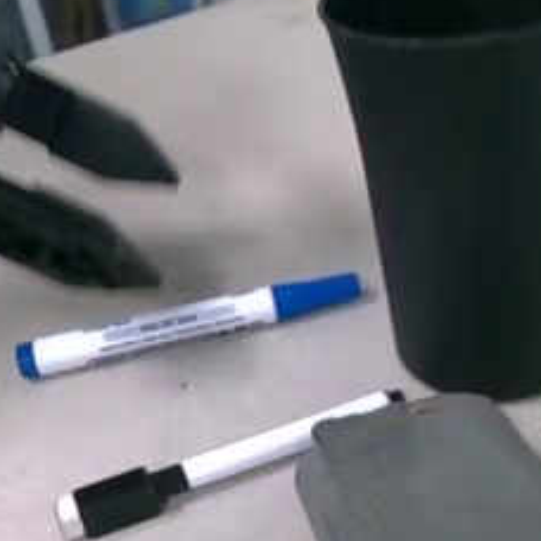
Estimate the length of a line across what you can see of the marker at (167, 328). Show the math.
Physical span ≈ 12.7 cm
Edge pixels: (17, 363), (359, 284)
Span in the image = √((359 − 17)² + (363 − 284)²) = 351 px
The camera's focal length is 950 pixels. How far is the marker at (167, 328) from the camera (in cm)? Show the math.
Distance from the camera = focal length × physical span / span in the image = 950 × 12.7 / 351 = 34.4 cm
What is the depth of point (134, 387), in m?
0.334
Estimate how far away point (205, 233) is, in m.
0.408
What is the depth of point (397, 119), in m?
0.244
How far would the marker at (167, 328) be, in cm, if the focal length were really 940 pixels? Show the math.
Distance from the camera = focal length × physical span / span in the image = 940 × 12.7 / 351 = 34.0 cm
